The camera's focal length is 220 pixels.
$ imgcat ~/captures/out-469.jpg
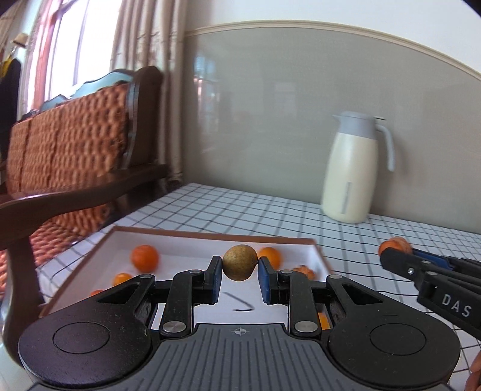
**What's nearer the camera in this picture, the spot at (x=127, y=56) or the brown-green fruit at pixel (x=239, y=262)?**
brown-green fruit at pixel (x=239, y=262)

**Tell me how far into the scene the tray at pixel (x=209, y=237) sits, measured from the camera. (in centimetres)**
34.7

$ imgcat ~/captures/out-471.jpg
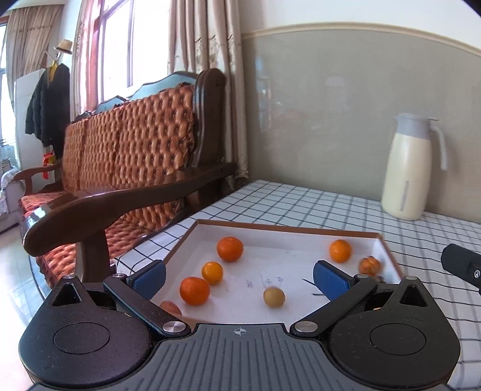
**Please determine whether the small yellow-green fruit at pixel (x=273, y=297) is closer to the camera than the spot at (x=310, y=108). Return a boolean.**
true

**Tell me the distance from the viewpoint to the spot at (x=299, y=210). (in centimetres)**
56.2

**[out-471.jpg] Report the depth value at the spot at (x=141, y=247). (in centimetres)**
40.4

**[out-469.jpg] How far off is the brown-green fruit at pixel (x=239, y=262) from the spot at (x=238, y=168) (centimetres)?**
61.2

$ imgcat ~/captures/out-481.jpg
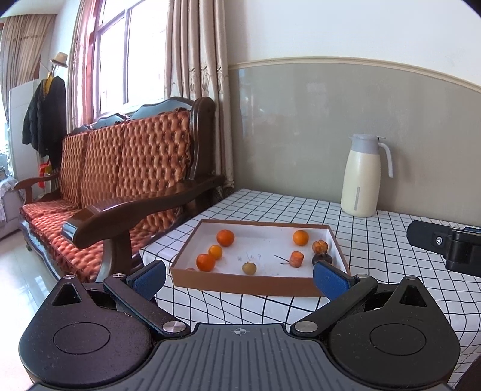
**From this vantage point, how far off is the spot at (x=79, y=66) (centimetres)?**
130.4

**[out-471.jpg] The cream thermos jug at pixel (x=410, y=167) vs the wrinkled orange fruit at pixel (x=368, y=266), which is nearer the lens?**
wrinkled orange fruit

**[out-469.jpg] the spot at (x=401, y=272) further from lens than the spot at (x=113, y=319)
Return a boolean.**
true

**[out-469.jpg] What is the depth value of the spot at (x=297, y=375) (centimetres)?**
4.2

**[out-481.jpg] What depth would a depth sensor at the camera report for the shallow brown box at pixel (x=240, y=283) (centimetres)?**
39.0

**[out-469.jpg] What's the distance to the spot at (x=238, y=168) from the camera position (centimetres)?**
73.0

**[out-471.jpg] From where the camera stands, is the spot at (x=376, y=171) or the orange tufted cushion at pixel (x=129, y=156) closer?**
spot at (x=376, y=171)

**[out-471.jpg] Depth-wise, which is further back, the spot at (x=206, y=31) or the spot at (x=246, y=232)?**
spot at (x=206, y=31)

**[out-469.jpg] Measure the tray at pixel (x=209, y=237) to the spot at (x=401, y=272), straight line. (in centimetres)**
27.3

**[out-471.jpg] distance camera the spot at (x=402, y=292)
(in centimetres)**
7.0

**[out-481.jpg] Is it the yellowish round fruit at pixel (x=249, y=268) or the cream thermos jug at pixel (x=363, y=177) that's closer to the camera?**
yellowish round fruit

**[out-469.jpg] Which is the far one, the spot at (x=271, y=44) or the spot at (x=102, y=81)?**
spot at (x=102, y=81)

